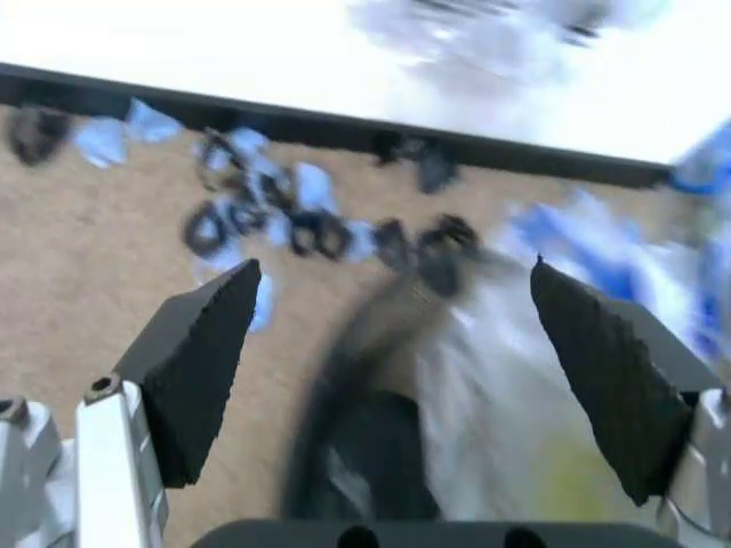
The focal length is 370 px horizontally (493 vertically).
Prompt: How far away does the spot at (424, 140) sit from the point where this was shot?
1. 56.4 centimetres
2. 120.9 centimetres
Response: 1. 56.4 centimetres

Prompt: The spot at (436, 73) vs the spot at (189, 30): how much deeper into the scene is the first?
1. 7.7 centimetres
2. 4.1 centimetres
Response: 1. 7.7 centimetres

Prompt: Looking at this photo, would you say the spot at (43, 226) is nearer to the camera than the spot at (546, 146)?
1. No
2. Yes
Response: 2. Yes

Prompt: Please determine how far apart the spot at (546, 146) and the spot at (585, 146) are.
1. 7.1 centimetres
2. 42.0 centimetres
3. 12.9 centimetres
4. 23.2 centimetres
Response: 1. 7.1 centimetres

